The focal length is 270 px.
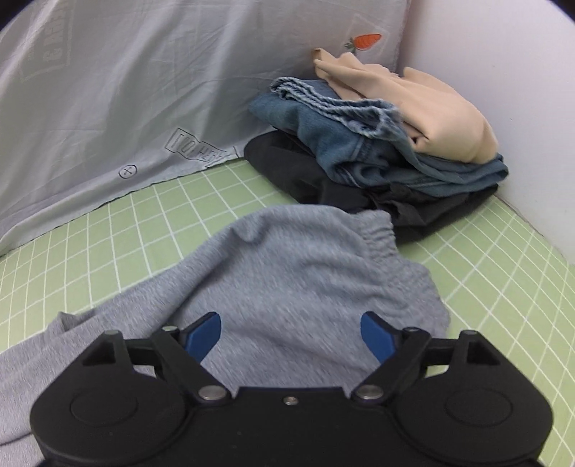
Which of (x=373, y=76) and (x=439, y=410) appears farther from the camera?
(x=373, y=76)

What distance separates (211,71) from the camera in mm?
287

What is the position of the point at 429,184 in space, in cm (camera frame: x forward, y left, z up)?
(25.1, -14.3, 6.9)

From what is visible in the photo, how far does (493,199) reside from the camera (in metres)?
0.36

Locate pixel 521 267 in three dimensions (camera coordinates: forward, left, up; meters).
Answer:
(0.262, -0.305, -0.024)

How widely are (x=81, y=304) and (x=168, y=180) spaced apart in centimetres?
21.9

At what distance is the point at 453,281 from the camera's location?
248 mm

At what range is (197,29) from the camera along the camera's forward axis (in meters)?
0.24

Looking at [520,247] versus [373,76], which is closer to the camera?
[373,76]

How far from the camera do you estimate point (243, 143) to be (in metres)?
0.39

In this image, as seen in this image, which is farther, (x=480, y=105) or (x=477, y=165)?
(x=480, y=105)

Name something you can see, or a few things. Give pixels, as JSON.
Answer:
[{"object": "elastic waistband", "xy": [377, 230]}]

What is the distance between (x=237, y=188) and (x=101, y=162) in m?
0.22

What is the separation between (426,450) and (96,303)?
28.9 cm

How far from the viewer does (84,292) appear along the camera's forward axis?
22.3 cm

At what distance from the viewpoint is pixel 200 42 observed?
252 millimetres

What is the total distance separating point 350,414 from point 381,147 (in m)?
0.21

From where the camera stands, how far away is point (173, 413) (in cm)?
4.5
